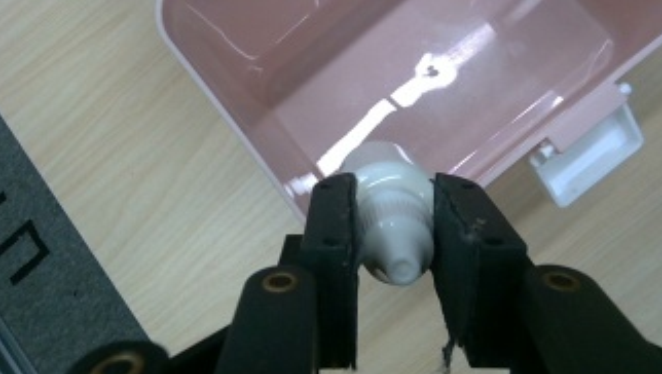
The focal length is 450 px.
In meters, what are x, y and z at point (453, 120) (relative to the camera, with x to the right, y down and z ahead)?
(0.082, -0.045, 0.294)

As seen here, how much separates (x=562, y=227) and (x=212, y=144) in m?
0.243

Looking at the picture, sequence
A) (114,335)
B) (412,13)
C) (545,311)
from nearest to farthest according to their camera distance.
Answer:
(545,311)
(412,13)
(114,335)

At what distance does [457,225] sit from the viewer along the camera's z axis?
0.082 m

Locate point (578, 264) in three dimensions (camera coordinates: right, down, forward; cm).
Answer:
(15.7, 4.9, 27.3)

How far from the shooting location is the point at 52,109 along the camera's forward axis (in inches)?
13.73

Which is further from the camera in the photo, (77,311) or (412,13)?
(77,311)

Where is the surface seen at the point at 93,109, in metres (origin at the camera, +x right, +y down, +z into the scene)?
(-0.177, -0.058, 0.342)

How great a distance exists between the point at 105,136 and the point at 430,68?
0.241 meters

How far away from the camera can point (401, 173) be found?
105 millimetres

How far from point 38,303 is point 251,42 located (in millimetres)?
1032

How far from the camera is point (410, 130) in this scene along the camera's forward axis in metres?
0.298

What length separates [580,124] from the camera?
0.160m

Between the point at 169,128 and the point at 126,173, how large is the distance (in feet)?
0.150

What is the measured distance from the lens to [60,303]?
1019 millimetres

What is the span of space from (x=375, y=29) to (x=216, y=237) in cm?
18.2

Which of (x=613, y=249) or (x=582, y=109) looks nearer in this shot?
(x=582, y=109)

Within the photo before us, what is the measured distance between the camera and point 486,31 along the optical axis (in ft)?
0.964

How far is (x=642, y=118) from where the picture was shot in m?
0.272

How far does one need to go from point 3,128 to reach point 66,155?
3.117ft

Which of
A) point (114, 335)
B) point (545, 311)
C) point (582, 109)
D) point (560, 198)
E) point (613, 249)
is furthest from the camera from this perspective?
point (114, 335)

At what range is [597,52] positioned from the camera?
0.918ft

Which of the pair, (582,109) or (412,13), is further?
(412,13)
